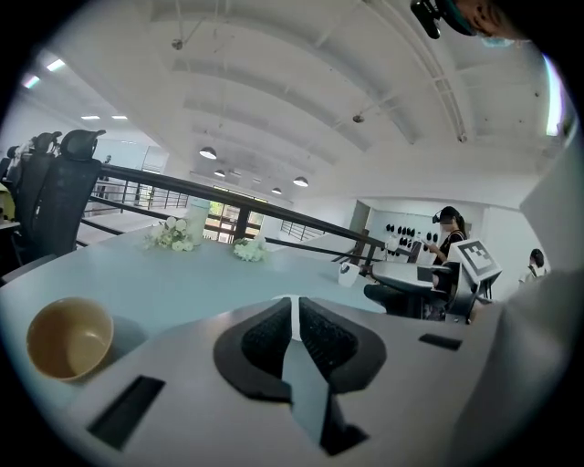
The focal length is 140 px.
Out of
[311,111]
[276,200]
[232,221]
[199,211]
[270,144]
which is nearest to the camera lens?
[199,211]

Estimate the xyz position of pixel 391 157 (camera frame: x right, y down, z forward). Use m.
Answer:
(2.501, -1.899, 2.785)

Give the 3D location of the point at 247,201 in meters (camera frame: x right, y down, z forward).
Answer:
(-0.270, -0.188, 0.795)

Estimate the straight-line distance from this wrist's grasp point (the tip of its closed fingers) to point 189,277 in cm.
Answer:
32.2

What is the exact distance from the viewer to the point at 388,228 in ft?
14.001

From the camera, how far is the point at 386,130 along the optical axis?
8.031ft

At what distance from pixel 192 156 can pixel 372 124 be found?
651.5 cm

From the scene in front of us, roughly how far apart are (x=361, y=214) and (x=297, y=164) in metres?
3.074

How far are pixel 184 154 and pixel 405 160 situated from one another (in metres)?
7.366

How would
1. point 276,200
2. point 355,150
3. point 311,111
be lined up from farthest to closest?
point 276,200 > point 355,150 > point 311,111

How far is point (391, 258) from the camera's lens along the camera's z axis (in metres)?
3.960

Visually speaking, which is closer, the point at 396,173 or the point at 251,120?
the point at 396,173

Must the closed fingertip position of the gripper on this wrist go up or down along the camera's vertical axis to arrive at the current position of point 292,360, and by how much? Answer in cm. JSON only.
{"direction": "down", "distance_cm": 14.1}

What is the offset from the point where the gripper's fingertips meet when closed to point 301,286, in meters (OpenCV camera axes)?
(0.021, 0.126, 0.325)

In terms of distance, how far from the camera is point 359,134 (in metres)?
2.966

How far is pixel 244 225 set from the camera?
0.832 metres

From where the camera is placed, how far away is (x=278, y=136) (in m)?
3.832

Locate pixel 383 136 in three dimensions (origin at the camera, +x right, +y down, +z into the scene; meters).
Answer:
(2.273, -2.408, 2.662)

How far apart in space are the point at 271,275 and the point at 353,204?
14.382 ft

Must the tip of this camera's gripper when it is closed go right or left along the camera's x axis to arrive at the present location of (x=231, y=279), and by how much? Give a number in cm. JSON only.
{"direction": "left", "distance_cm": 17.7}

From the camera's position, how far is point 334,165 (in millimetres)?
4657

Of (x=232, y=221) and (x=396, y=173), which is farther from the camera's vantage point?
(x=232, y=221)

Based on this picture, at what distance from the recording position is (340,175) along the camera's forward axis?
14.237 ft

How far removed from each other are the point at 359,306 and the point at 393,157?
3.923m

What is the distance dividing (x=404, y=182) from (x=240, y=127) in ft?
15.740

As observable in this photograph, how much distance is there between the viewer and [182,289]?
0.237 m

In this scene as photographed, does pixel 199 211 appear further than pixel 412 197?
No
